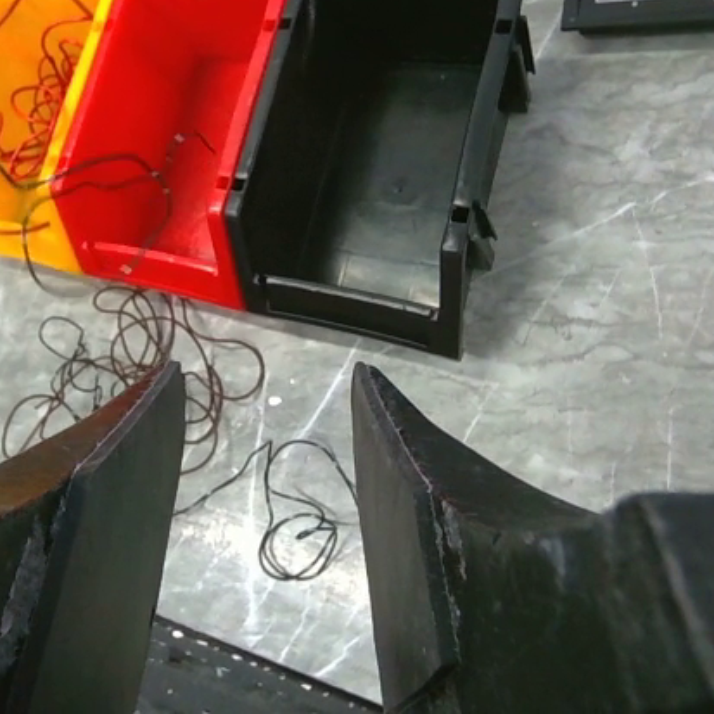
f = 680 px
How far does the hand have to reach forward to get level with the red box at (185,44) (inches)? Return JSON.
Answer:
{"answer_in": 13.1}
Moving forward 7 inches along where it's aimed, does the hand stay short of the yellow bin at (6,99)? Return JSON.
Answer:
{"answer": true}
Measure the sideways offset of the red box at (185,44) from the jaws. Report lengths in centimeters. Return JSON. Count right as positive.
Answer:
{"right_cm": -6.6}
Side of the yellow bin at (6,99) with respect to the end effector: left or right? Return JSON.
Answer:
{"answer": "left"}
